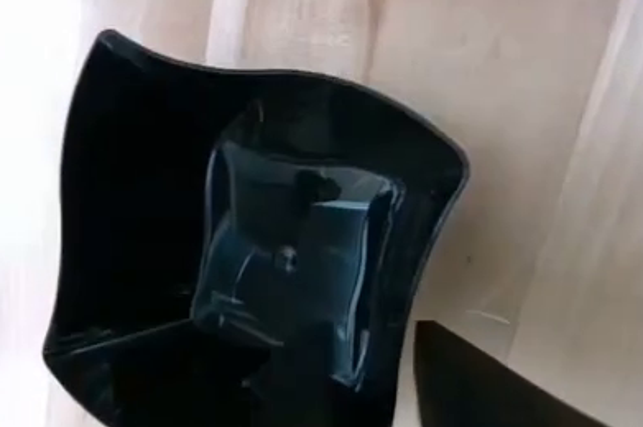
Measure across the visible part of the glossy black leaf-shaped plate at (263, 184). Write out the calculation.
True size ≈ 7.9 cm
Opposite edges: (63, 225), (405, 329)
Size in the image = sqrt((405 - 63)^2 + (329 - 225)^2) = 357 px
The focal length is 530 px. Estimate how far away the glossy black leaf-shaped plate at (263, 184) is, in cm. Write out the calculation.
Distance = focal length * true size / size in the image = 530 * 7.9 / 357 = 11.7 cm
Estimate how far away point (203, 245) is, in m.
0.13
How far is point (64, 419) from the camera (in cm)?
18.4
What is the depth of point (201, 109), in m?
0.12
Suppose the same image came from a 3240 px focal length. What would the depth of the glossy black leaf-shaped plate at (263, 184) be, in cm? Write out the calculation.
Distance = focal length * true size / size in the image = 3240 * 7.9 / 357 = 71.7 cm
